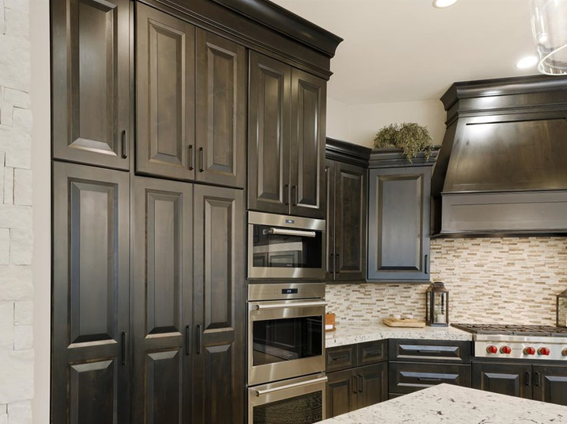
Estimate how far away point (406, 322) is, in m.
3.711
